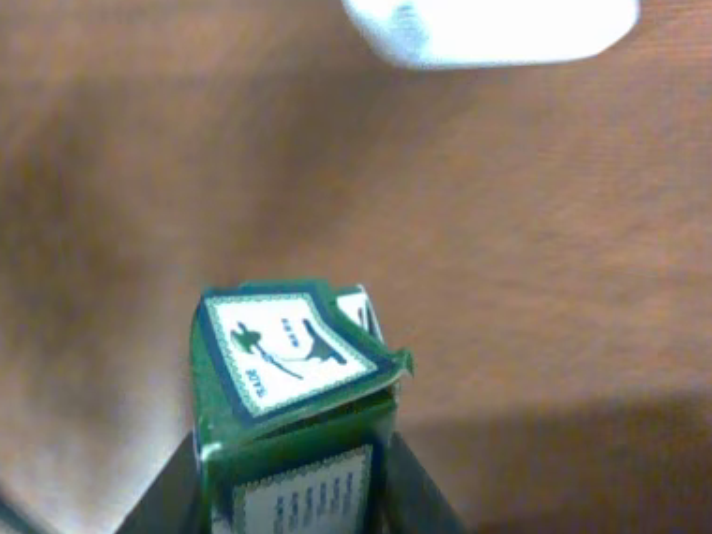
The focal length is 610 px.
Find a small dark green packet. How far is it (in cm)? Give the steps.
Position in the image: (300, 371)
Opposite edges: (195, 430), (392, 430)
Size in the image = 392 − 195 = 197 px
Physical size ≈ 2.5 cm
Distance from the camera = focal length × physical size / size in the image = 610 × 2.5 / 197 = 7.7 cm
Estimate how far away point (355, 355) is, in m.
0.077
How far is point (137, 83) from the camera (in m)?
0.358
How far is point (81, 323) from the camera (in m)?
0.377
